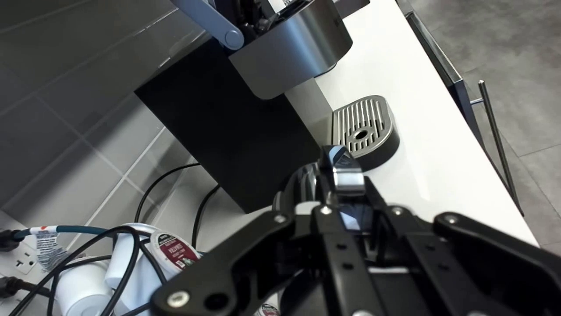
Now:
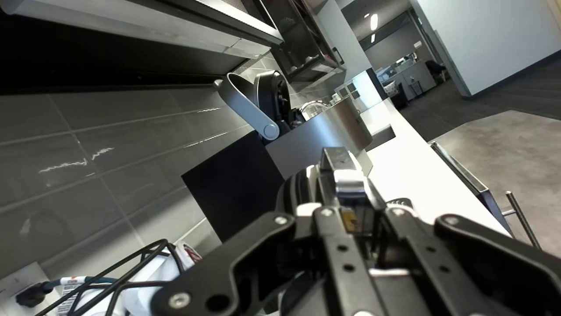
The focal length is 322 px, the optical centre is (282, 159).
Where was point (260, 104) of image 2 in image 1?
[216, 2]
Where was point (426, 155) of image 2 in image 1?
[402, 35]
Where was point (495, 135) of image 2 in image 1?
out of view
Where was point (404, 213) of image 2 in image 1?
on the gripper
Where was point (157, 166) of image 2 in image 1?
[103, 69]
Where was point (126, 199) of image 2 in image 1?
[76, 117]
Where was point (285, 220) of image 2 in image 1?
on the gripper
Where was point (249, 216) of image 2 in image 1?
[219, 132]
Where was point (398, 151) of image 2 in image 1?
[372, 25]
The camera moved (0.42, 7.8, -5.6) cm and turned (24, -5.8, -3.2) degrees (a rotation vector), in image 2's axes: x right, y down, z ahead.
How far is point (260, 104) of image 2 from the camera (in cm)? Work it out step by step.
Match in image 1: (216, 2)
Lens distortion: small
With the camera's turn undone = (216, 2) rotated by (-24, 5.8, 3.2) degrees = (259, 147)
Disparity in y = 147 - 104 = 43 px
Pixels from centre = 147 - 159 = -12 px
Depth = (focal length · move down - pixels from centre · move ahead) / disparity = (322 · 7.8 - (-12) · (-5.6)) / 43 = (2511.6 - 67.2) / 43 = 2444.4 / 43 = 56.8 cm
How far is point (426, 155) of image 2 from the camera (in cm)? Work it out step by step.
Match in image 1: (402, 35)
Lens distortion: small
With the camera's turn undone = (402, 35) rotated by (-24, 5.8, 3.2) degrees = (435, 181)
Disparity in y = 181 - 155 = 26 px
Pixels from centre = 181 - 159 = 22 px
Depth = (focal length · move down - pixels from centre · move ahead) / disparity = (322 · 7.8 - 22 · (-5.6)) / 26 = (2511.6 - (-123.2)) / 26 = 2634.8 / 26 = 101.3 cm
